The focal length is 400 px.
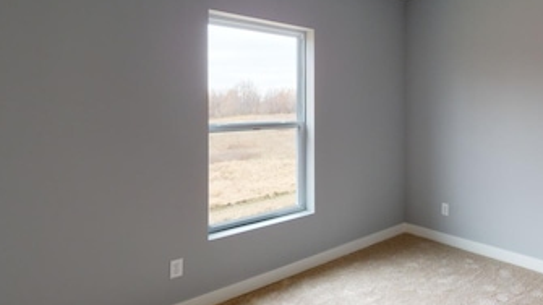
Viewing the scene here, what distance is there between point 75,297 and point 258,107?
5.37ft

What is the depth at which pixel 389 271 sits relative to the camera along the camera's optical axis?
3205 millimetres

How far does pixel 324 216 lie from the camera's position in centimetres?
353

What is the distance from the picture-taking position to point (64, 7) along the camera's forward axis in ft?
7.99

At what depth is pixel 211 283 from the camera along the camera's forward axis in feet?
9.74

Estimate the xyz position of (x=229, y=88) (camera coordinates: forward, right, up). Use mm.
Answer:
(3066, -258, 465)

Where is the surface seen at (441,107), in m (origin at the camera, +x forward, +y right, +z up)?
(3.69, 1.69, 0.44)

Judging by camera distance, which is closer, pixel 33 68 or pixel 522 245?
pixel 33 68

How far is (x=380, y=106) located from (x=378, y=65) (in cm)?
40

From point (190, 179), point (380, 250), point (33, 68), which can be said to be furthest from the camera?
point (380, 250)

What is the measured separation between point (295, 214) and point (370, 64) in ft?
5.23

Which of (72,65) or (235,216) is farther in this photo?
(235,216)

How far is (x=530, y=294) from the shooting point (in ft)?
8.38

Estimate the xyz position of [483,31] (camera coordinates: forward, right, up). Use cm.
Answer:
(325, 191, 109)

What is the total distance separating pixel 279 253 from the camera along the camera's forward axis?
3.27 meters

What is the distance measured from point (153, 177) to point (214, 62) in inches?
35.1

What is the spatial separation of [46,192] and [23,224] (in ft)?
0.59

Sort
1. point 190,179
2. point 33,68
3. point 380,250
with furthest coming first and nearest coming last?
point 380,250, point 190,179, point 33,68

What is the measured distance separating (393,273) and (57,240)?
2250mm

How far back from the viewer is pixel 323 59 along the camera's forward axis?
136 inches

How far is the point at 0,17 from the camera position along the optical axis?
7.55 feet

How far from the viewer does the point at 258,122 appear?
10.6 ft

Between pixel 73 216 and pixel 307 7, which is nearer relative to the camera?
pixel 73 216
